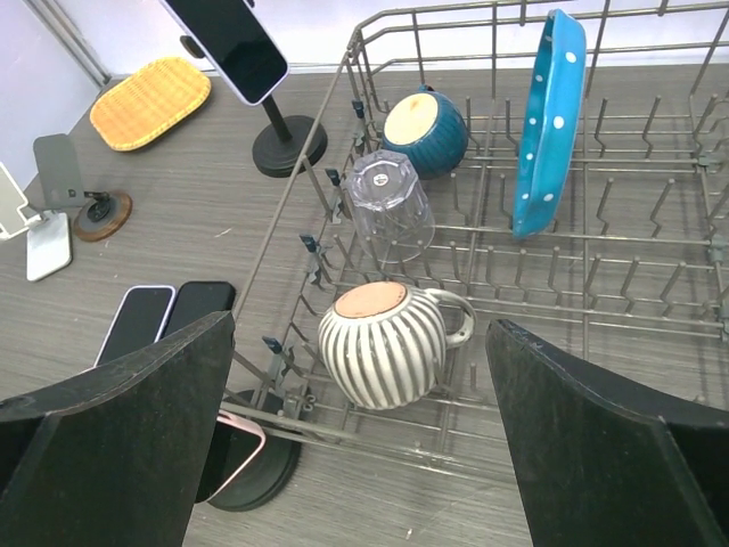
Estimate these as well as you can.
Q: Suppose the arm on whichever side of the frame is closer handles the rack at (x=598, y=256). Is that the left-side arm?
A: no
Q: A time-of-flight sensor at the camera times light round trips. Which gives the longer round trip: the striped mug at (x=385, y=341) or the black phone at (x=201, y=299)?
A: the black phone
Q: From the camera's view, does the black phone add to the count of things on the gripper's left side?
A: yes
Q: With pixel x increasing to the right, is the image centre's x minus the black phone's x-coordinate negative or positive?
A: positive
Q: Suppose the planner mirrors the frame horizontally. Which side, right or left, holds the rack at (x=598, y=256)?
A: left
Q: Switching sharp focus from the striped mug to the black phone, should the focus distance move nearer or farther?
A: farther
